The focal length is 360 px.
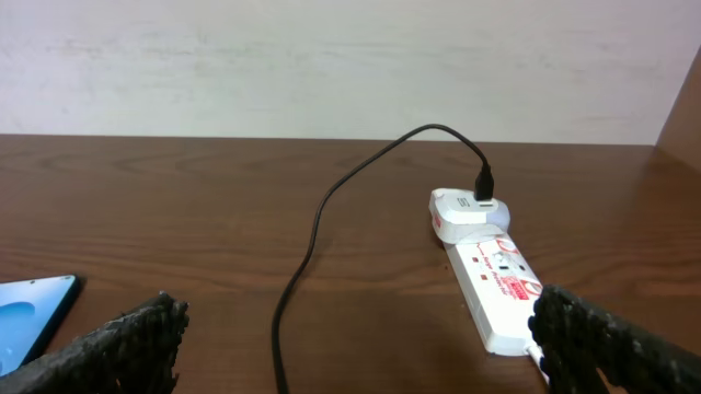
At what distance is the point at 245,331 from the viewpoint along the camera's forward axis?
0.934ft

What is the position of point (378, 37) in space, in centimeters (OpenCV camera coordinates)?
(4.7, -23.9, 53.7)

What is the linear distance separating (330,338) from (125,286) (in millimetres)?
196

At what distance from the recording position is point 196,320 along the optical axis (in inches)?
11.54

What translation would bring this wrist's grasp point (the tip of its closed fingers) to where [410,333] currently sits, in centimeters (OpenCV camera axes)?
(5.1, 7.7, 19.1)

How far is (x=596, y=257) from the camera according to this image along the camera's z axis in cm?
36.9

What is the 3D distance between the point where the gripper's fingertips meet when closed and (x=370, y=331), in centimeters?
20.7

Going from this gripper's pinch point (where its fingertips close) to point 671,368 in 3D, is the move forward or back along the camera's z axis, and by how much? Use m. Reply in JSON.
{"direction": "back", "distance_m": 0.038}

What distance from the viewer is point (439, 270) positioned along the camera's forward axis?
348 millimetres

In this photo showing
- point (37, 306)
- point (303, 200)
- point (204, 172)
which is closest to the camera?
point (37, 306)

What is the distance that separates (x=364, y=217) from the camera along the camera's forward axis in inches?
16.64

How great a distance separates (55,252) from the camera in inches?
14.15

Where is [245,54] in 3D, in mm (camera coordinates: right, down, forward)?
(-156, -217, 546)

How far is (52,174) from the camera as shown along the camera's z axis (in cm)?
49.7

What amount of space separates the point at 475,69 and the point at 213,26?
1.342 feet

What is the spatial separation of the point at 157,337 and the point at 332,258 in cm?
27.9

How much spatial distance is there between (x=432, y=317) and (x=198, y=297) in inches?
8.03

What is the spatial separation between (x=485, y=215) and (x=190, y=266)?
0.288 metres

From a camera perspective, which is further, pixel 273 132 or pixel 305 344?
pixel 273 132

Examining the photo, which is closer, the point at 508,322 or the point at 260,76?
the point at 508,322

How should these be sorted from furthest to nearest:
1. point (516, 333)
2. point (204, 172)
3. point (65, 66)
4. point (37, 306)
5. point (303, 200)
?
point (65, 66)
point (204, 172)
point (303, 200)
point (37, 306)
point (516, 333)

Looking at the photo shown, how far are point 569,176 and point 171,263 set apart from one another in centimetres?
53.9

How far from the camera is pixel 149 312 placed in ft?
0.274

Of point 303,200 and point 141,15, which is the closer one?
point 303,200

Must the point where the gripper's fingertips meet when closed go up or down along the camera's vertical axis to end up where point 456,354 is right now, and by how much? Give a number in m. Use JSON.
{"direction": "down", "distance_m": 0.087}

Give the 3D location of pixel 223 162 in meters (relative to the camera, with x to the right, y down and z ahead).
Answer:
(-0.186, -0.049, 0.537)

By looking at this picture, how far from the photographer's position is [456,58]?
0.555 meters
